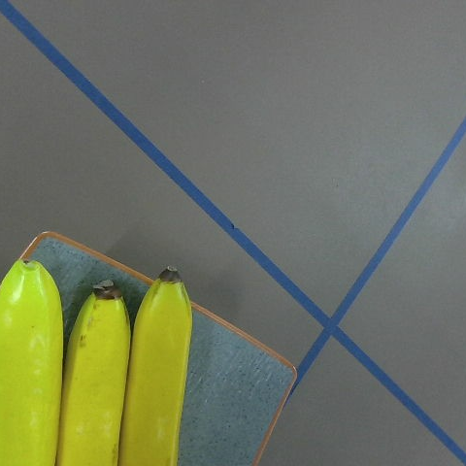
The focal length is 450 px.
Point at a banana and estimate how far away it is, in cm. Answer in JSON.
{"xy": [163, 324], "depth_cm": 27.7}
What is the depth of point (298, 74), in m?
0.414
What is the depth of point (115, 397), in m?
0.275
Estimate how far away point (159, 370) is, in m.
0.279
